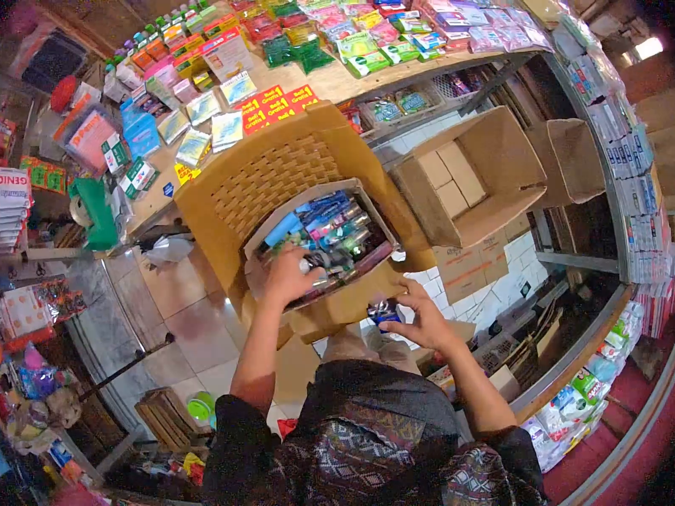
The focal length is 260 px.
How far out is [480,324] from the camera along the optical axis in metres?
1.372

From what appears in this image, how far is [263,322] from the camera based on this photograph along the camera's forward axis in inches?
16.45

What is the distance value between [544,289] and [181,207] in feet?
6.587

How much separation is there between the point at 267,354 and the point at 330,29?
73.8cm

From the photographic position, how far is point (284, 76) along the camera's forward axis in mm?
498

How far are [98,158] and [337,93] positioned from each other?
0.631 meters

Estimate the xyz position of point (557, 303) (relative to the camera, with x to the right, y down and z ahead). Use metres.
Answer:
(1.238, 0.280, 1.028)

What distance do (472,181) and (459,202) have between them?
4.09 inches

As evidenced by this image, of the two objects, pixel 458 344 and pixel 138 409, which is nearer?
pixel 458 344

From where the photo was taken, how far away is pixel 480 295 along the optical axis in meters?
1.360

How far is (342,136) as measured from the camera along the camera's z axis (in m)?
0.571

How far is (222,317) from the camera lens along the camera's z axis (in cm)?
125.3

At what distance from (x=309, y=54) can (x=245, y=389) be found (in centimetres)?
71.3

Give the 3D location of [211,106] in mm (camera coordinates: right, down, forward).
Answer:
(-287, -342, 479)

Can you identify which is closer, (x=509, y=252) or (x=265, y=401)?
(x=265, y=401)

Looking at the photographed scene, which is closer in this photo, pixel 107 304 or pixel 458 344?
pixel 458 344

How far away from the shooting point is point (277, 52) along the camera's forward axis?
46.6 centimetres

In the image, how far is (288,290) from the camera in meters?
0.442

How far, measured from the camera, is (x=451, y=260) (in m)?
1.333

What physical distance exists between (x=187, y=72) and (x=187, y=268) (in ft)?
3.640

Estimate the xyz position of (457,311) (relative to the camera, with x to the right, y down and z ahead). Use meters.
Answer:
(0.698, 0.336, 1.364)
